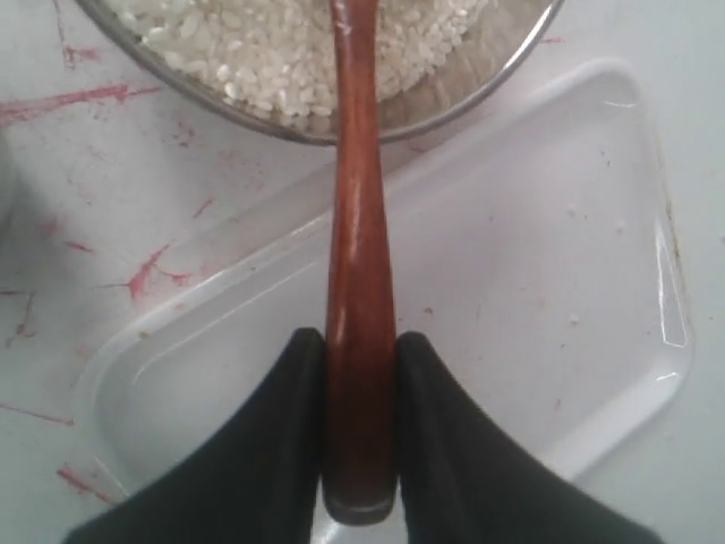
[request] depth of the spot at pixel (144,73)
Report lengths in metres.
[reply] About 0.185 metres
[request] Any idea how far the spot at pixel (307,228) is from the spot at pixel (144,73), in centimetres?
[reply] About 7.8 centimetres
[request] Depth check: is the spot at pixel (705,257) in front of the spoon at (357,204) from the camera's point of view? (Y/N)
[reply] N
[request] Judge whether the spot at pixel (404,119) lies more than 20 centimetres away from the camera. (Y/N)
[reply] N
